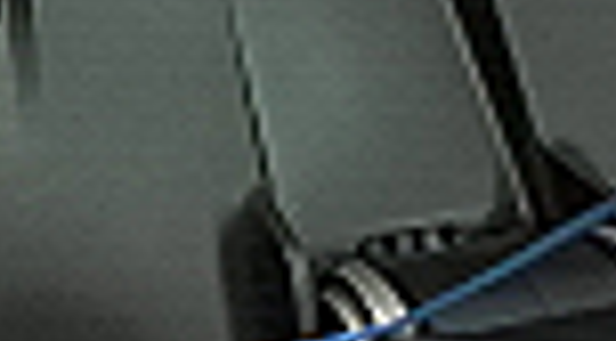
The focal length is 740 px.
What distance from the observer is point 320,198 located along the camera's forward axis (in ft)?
1.587

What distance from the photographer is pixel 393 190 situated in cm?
50.4

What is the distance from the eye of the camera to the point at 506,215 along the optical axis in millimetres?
528

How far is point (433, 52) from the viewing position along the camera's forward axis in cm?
54.6

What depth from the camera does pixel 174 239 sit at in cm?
42.9

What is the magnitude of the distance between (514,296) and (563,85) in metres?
0.211

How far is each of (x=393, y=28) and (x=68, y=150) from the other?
25.3 centimetres

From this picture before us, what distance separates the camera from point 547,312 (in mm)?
382

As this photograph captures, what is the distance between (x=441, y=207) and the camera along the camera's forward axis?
513 millimetres

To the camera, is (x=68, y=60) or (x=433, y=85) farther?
(x=433, y=85)

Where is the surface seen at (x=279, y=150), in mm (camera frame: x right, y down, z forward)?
(-19, -14, 485)

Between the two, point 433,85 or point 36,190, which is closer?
point 36,190

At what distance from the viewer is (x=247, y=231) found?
17.42 inches

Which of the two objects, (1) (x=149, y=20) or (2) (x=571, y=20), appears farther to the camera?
(2) (x=571, y=20)

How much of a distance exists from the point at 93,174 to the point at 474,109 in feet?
0.898

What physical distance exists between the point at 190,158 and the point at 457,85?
0.693 ft

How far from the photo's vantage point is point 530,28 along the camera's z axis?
0.542 meters

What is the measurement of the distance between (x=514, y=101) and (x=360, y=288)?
220 millimetres

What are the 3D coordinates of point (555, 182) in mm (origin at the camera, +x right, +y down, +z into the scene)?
(161, 6, 524)

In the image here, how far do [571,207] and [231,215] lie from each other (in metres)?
0.230

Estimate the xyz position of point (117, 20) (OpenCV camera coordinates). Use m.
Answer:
(-0.119, -0.094, 0.444)
